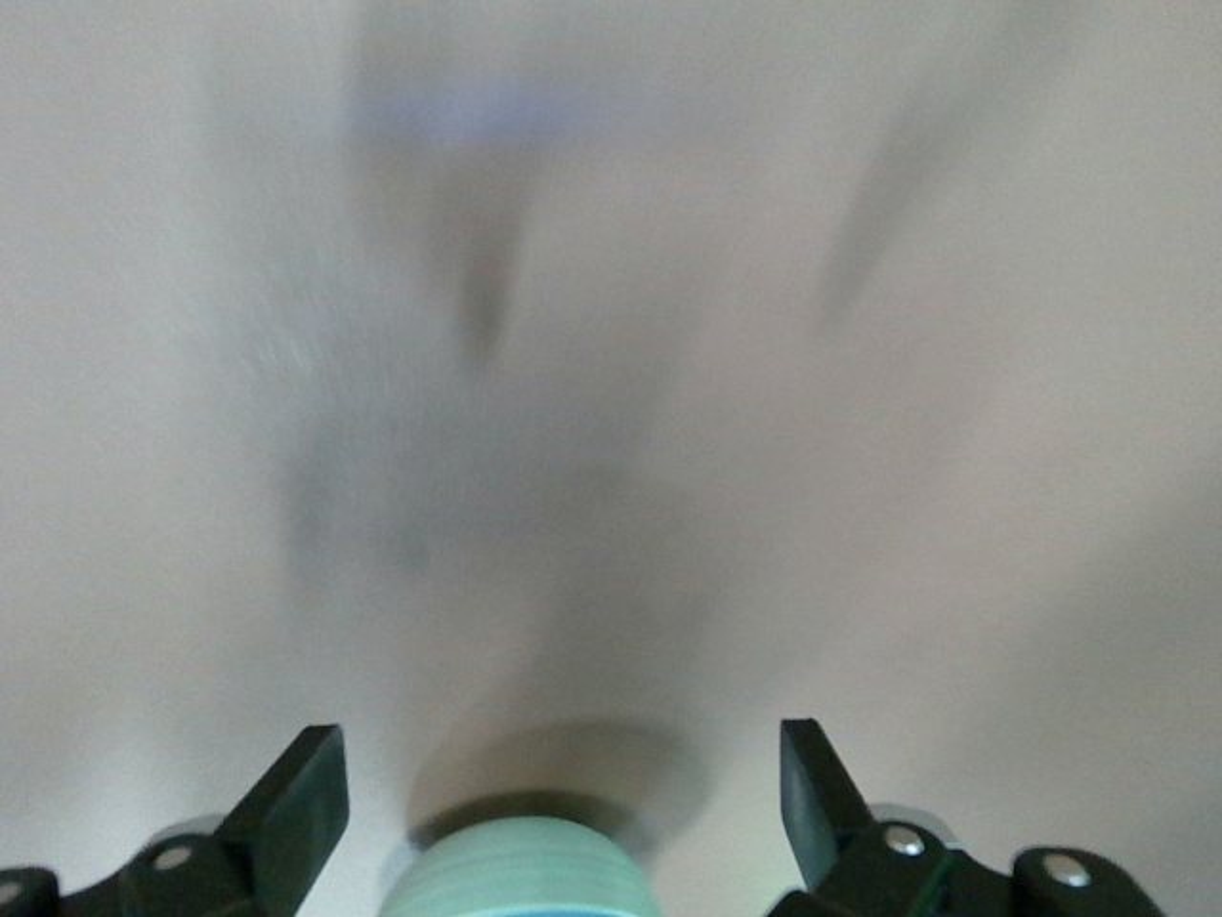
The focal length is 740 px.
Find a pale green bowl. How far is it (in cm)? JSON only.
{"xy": [506, 868], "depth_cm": 24.9}
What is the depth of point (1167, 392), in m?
0.229
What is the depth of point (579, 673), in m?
0.269
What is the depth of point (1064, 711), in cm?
32.6
